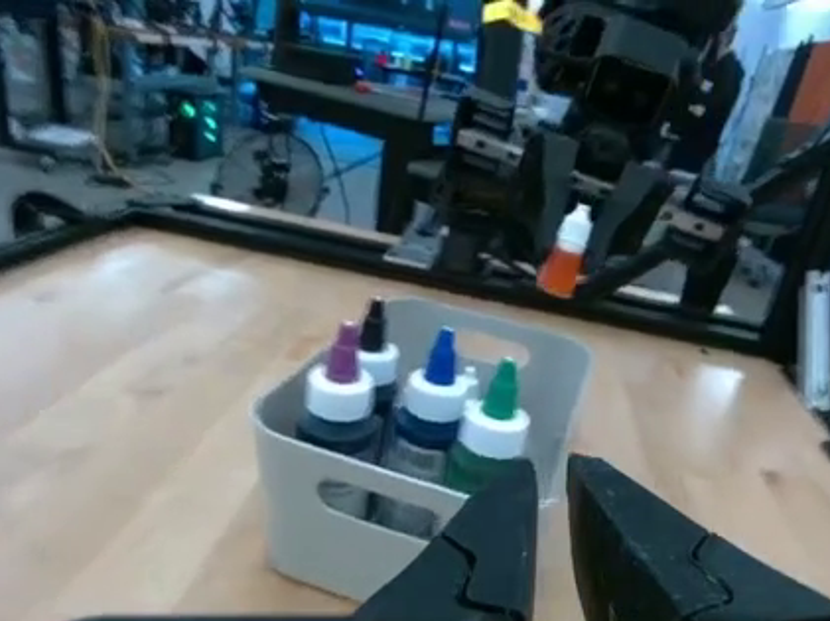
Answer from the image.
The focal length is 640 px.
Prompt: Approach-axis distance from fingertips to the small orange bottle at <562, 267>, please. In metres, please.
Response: 0.223 metres

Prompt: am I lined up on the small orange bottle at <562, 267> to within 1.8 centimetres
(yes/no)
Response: no

